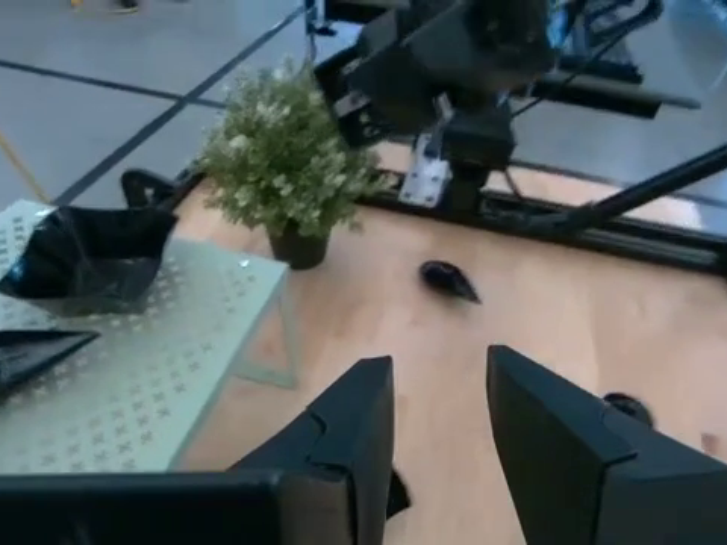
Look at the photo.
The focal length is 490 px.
> Distance of the spot at pixel column 667, row 126 from the lens?
[A] 127.9 centimetres [B] 61.3 centimetres [C] 29.4 centimetres [D] 266.9 centimetres
[D]
> Next, the distance between the spot at pixel column 96, row 341 and the spot at pixel column 17, row 467.
[A] 0.8 centimetres [B] 1.7 centimetres [C] 8.1 centimetres [D] 3.7 centimetres
[C]
> Which has more distance from the camera: the spot at pixel column 17, row 467 or the spot at pixel column 96, row 341?
[A] the spot at pixel column 96, row 341 [B] the spot at pixel column 17, row 467
[A]
> Depth of the spot at pixel column 627, row 202 from the viewer?
[A] 57.8 centimetres [B] 34.3 centimetres
[A]
> Give the depth of the spot at pixel column 129, row 451 relative to the camera.
[A] 25.7 centimetres [B] 42.4 centimetres
[A]
